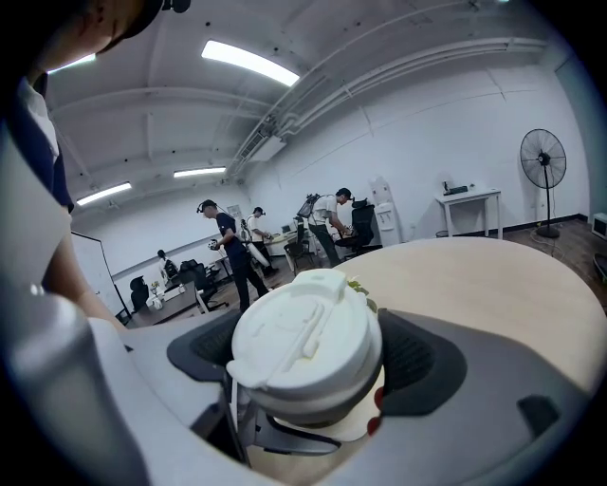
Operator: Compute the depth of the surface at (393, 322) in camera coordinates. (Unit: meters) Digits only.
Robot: 0.063
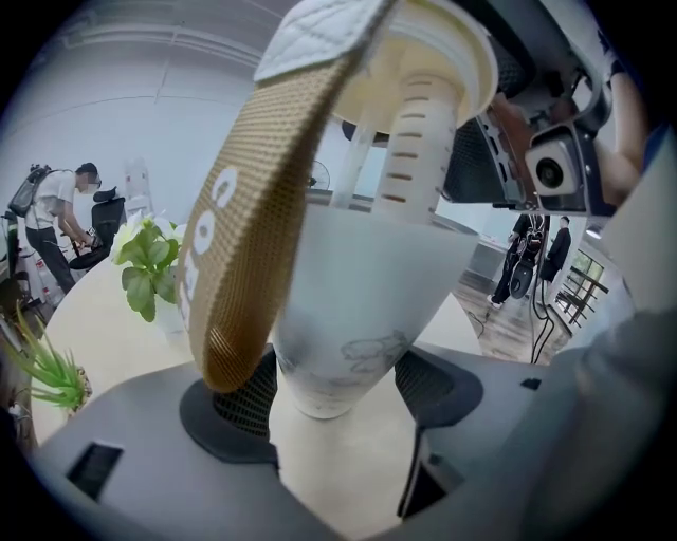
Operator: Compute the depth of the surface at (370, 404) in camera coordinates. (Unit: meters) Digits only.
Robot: 0.125
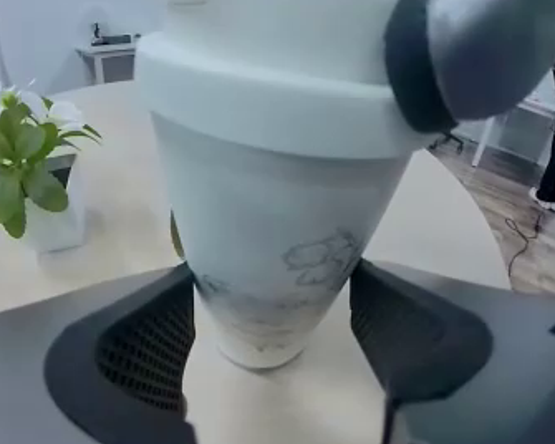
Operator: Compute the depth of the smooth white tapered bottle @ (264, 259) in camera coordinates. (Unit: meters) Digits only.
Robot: 0.061
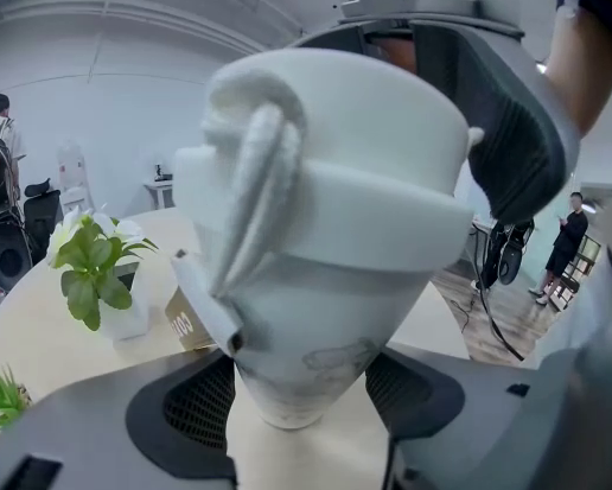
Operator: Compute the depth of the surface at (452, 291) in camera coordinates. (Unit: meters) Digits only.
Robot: 1.803
